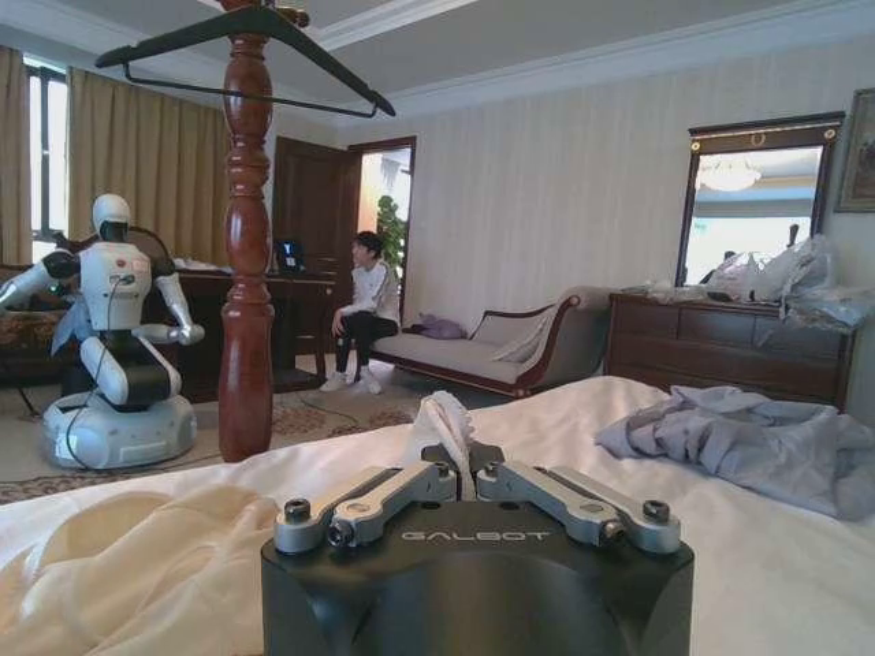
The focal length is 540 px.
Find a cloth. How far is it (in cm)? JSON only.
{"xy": [375, 287], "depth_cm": 401.2}
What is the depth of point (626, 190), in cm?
354.7
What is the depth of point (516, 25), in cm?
336.9
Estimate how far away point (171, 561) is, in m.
0.414
